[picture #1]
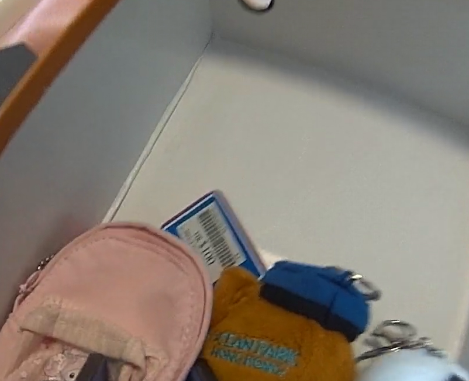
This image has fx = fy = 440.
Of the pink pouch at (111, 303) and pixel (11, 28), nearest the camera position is the pink pouch at (111, 303).
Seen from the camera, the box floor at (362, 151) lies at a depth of 26.7 cm.
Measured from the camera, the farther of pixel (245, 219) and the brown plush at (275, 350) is pixel (245, 219).
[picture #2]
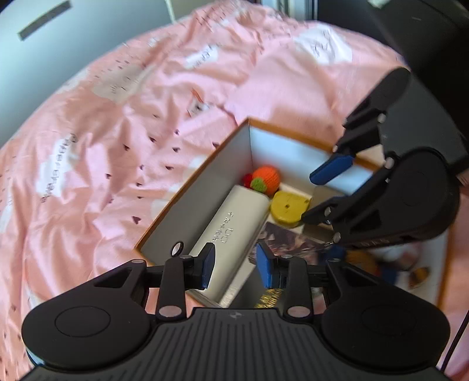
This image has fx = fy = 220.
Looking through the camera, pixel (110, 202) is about 32.3 cm away.
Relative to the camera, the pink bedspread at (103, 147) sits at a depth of 36.2 cm.
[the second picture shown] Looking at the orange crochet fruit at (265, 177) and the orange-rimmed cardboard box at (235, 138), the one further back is the orange crochet fruit.
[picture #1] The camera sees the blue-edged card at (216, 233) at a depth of 21.2 cm.
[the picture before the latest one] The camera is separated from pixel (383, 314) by 21.8 cm.
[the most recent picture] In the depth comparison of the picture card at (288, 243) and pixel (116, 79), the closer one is the picture card at (288, 243).
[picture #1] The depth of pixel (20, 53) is 23.9 cm.
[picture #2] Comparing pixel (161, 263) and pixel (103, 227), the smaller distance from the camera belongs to pixel (161, 263).
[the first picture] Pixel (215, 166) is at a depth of 25.1 cm.
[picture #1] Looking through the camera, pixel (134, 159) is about 24.4 cm away.
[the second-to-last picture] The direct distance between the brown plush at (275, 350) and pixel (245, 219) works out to 9.5 cm.
